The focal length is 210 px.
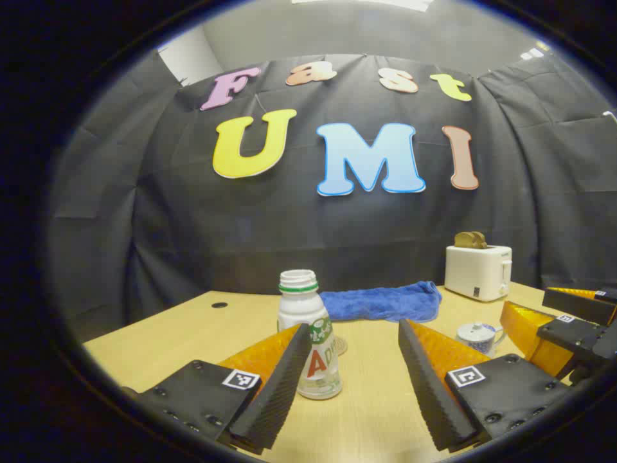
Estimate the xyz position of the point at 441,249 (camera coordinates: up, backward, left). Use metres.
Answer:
(-0.069, -0.600, -0.457)

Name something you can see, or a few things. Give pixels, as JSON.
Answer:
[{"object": "water bottle", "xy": [322, 359]}]

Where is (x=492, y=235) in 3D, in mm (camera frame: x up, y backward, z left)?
(-11, -563, -707)

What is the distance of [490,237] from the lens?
565mm

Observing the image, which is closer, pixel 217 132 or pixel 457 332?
pixel 457 332

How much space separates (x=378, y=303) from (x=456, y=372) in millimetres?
465

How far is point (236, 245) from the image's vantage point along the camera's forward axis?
71.2 centimetres

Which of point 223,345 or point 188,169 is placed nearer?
point 223,345

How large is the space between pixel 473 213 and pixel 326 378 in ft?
2.519

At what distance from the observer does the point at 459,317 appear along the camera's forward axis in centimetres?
35.0

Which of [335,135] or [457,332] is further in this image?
[335,135]

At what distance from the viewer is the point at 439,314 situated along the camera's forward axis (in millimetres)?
392

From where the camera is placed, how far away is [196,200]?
0.747 metres

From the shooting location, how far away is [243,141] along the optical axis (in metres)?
0.724

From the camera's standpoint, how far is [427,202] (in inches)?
24.12

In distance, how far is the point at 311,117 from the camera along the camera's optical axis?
687 millimetres

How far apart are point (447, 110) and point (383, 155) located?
0.451m

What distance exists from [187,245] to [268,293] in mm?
407
